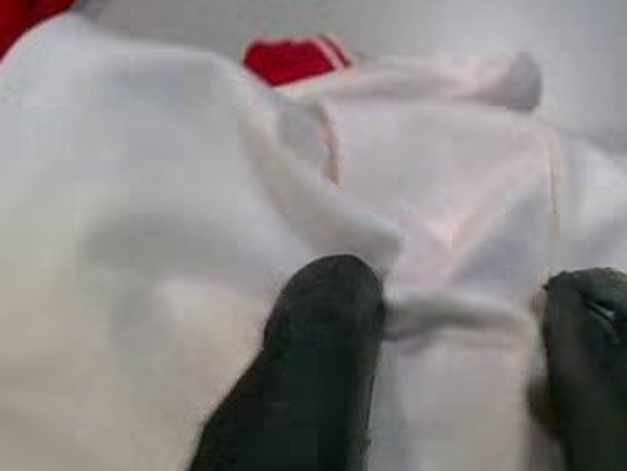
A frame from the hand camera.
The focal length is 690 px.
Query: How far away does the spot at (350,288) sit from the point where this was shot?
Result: 3.5 in
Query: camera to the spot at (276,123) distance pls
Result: 4.7 in
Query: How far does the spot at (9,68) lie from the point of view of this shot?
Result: 4.8 in
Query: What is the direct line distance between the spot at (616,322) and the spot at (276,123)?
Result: 2.6 in
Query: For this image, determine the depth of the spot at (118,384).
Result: 3.8 in
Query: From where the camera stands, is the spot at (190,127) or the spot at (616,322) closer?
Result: the spot at (616,322)
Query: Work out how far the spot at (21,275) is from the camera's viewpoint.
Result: 4.2 in
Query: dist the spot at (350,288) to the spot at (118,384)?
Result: 1.4 in
